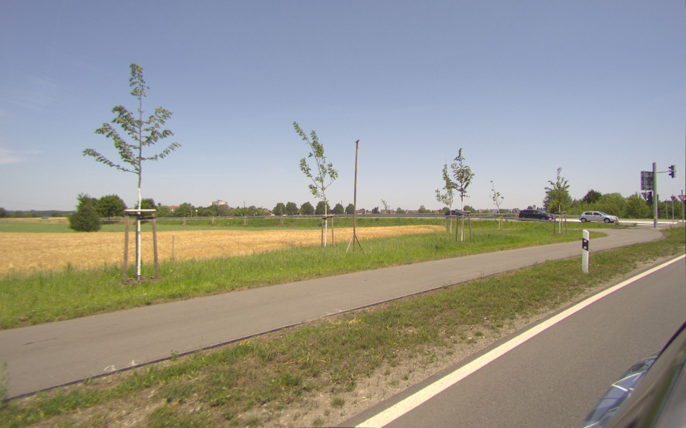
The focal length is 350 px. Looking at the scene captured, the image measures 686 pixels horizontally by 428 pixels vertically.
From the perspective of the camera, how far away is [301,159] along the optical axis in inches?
730

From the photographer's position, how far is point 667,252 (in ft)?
41.6

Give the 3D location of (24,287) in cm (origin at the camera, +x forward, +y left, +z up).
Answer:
(772, 683, -163)

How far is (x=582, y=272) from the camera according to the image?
336 inches

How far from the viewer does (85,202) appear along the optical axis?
60630mm

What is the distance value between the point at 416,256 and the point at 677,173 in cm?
4074

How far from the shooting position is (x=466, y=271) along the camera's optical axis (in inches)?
382

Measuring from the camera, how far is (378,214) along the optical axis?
69210mm

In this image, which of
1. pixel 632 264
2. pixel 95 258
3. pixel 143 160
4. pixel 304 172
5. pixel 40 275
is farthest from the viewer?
pixel 304 172

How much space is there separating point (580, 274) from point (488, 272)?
6.78 feet

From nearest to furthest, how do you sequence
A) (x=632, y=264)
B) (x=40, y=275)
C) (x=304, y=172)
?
(x=632, y=264) → (x=40, y=275) → (x=304, y=172)

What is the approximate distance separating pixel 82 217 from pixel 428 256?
65792 mm

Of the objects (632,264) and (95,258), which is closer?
(632,264)

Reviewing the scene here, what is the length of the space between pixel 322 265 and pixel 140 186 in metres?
5.58

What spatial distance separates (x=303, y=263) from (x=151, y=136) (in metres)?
5.59

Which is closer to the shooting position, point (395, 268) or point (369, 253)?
point (395, 268)

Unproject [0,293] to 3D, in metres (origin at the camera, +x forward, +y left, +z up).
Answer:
(7.49, 7.15, -1.71)

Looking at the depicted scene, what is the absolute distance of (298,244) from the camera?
20.5 meters

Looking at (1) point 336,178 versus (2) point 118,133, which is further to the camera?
(1) point 336,178

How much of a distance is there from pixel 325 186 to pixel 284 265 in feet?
27.6

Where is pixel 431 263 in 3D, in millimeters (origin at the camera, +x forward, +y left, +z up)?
(11643, -3041, -1701)

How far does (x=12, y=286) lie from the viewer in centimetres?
900

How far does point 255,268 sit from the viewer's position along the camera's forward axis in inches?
411
